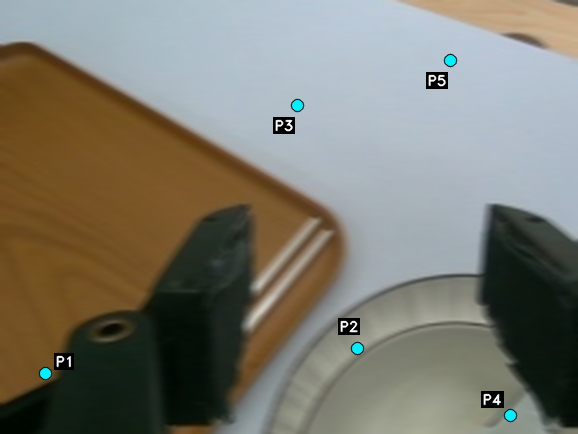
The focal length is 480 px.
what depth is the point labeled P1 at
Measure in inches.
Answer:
10.3 inches
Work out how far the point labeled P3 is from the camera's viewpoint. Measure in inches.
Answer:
14.1 inches
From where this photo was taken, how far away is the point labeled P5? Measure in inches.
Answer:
14.3 inches
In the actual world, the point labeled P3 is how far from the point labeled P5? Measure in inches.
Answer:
4.9 inches
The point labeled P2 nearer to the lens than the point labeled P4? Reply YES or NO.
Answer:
NO
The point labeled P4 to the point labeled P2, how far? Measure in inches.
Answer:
3.1 inches
